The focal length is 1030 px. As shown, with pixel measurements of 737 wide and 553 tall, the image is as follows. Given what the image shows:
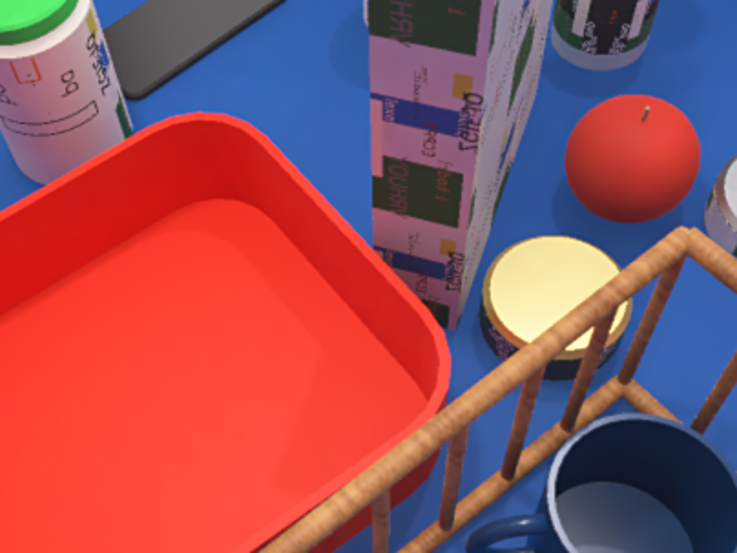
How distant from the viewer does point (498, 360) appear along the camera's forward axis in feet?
2.052

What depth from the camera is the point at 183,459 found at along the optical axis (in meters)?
0.589

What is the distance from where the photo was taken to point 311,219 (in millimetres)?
612

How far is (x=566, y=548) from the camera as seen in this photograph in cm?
47.6

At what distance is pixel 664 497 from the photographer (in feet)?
1.856

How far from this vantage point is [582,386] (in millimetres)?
538

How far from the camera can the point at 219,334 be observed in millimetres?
634

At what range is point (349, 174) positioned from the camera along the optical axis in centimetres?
70.4

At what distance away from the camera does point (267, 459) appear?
1.933ft
